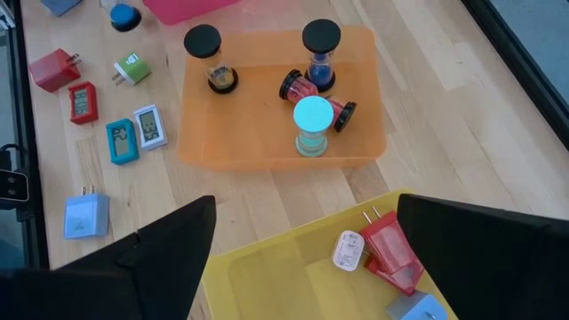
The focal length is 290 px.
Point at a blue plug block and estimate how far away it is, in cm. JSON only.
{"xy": [85, 207], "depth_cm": 38.4}
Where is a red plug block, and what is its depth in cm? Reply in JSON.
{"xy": [54, 70], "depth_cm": 45.1}
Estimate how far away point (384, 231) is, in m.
0.32
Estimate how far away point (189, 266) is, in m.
0.08
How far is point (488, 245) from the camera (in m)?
0.07
